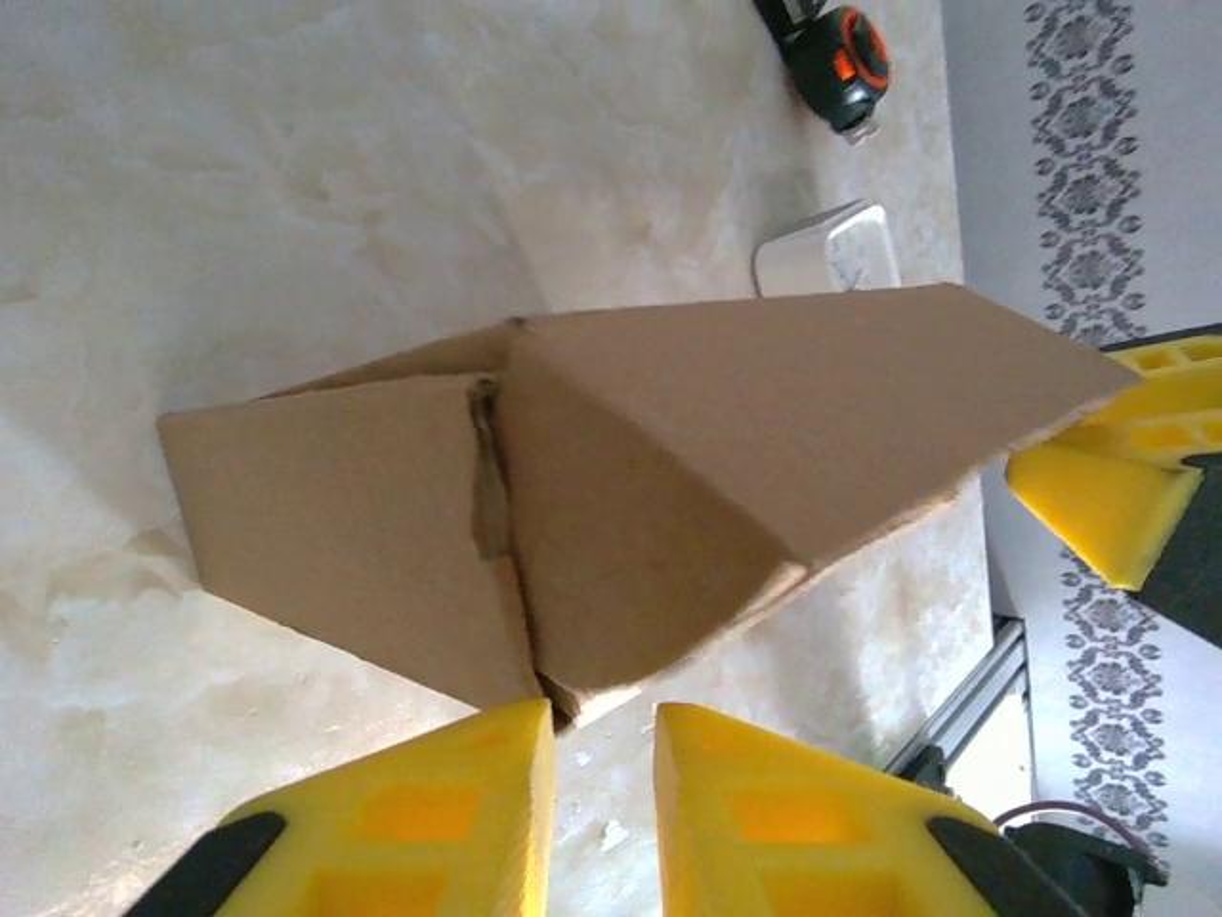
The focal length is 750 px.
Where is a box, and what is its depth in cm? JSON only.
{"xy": [527, 507], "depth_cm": 10.3}
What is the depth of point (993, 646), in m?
0.668
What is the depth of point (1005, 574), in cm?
70.4
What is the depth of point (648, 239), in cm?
34.2
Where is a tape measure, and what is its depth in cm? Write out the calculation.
Position in the image: (833, 52)
Opposite edges: (792, 77), (878, 36)
Apparent size = √((878 - 792)² + (77 - 36)²) = 95 px
Real size ≈ 5.1 cm
Depth = focal length × real size / apparent size = 750 × 5.1 / 95 = 40.3 cm
